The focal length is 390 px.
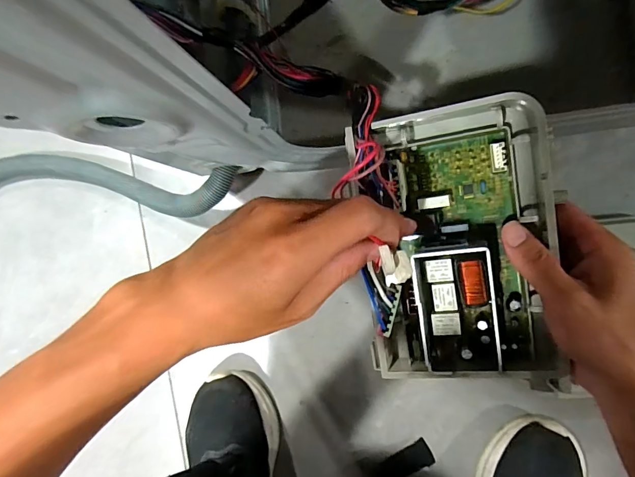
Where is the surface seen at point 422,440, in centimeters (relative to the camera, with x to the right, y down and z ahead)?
(12.1, 23.1, 44.3)

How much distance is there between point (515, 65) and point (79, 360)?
46.8 centimetres

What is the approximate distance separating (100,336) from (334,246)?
0.396ft

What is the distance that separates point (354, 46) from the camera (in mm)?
449

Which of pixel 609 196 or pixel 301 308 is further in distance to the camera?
pixel 609 196

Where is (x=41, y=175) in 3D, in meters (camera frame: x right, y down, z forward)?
(-0.336, -0.077, 0.507)

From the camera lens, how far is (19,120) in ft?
0.580

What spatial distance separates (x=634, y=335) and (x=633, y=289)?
27mm

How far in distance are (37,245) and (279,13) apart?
1.402 ft

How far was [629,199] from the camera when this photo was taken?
404 mm

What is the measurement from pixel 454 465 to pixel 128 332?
1.321 ft

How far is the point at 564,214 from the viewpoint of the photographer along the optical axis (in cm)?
23.5

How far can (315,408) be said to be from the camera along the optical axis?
0.467m

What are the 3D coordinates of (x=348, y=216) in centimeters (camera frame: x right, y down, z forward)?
(1.5, -1.0, 18.5)

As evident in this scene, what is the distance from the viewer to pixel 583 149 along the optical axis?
0.393 metres

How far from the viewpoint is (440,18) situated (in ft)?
1.424

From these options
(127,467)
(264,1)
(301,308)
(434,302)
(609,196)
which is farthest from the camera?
(127,467)

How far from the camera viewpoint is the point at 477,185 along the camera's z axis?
25.8 centimetres

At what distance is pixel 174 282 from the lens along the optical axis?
0.671 ft

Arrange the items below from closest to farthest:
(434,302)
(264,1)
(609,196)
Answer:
(434,302) < (609,196) < (264,1)

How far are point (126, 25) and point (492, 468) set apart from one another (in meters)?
0.481

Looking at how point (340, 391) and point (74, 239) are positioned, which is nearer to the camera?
point (340, 391)

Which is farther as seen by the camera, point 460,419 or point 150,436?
point 150,436
